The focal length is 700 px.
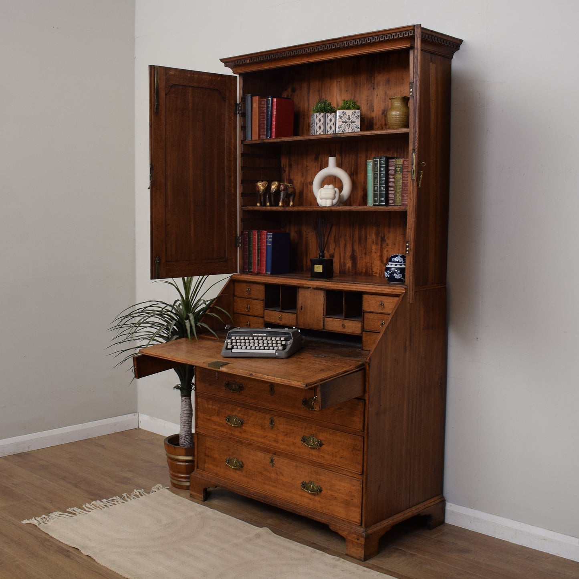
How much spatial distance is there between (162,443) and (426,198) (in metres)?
2.41

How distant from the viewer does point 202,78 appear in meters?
3.37

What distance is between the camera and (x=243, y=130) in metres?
3.59

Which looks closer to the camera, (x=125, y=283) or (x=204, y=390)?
(x=204, y=390)

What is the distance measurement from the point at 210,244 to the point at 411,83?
128 cm

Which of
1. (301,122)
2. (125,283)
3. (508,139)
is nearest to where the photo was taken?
(508,139)

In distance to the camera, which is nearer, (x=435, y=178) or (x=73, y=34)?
(x=435, y=178)

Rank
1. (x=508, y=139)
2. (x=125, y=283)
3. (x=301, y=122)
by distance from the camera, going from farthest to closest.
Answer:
(x=125, y=283) > (x=301, y=122) > (x=508, y=139)

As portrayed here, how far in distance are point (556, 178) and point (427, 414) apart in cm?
116

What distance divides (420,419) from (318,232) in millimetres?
1081

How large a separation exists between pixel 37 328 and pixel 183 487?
1.39 meters

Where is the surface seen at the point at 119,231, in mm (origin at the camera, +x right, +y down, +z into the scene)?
(-1116, -379, 4609)

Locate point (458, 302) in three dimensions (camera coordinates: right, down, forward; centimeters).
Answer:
(77, 6, 318)

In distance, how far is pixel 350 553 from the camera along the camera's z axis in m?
2.90

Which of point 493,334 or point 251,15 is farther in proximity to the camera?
point 251,15

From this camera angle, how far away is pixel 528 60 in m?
2.90

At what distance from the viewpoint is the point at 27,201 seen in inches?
163

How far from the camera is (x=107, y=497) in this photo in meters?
3.49

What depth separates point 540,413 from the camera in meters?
2.97

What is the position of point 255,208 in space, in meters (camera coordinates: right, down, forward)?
(-0.17, -0.41, 3.58)

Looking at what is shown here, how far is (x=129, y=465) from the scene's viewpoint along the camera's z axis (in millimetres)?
3979

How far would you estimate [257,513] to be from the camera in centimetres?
333

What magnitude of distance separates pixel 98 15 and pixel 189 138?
165 cm
